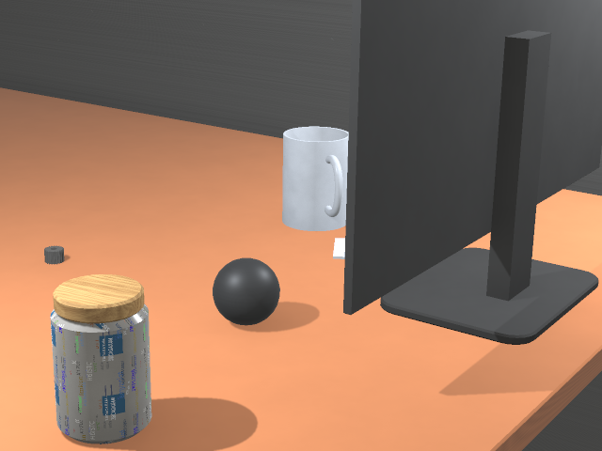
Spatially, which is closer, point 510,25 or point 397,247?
point 397,247

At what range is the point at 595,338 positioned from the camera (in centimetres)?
106.4

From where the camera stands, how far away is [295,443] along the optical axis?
0.860 metres

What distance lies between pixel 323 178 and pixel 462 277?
243mm

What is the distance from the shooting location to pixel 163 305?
1126 millimetres

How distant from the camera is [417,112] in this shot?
93.6 centimetres

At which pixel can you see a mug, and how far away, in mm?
(314, 178), 1343 mm

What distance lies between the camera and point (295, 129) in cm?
139.6

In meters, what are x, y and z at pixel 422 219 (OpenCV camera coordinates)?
(0.110, -0.006, 0.985)

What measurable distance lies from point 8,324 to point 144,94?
97.0cm

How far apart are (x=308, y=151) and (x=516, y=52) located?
35.4 centimetres

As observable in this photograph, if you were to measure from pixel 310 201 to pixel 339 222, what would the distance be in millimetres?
49

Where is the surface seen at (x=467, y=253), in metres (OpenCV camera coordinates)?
(0.194, 0.032, 1.265)

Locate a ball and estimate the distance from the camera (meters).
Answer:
(245, 291), 1.044 meters

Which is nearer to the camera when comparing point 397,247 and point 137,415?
point 137,415

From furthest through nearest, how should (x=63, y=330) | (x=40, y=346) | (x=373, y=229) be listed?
(x=40, y=346)
(x=373, y=229)
(x=63, y=330)

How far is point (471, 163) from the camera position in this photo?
1050 millimetres

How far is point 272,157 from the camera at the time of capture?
170.9cm

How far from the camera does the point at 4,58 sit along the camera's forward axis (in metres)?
2.178
